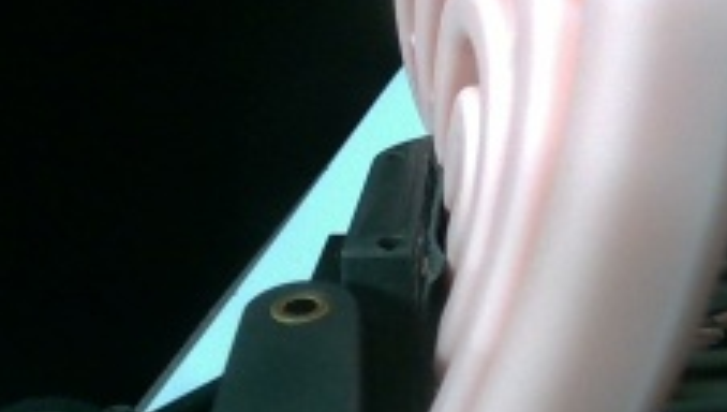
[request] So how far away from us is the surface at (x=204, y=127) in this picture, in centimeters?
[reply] Around 113.4 cm.
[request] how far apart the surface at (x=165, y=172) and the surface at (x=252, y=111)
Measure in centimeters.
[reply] Around 16.6 cm.
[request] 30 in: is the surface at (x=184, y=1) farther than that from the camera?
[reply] Yep.
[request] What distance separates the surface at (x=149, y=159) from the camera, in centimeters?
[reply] Around 110.6 cm.
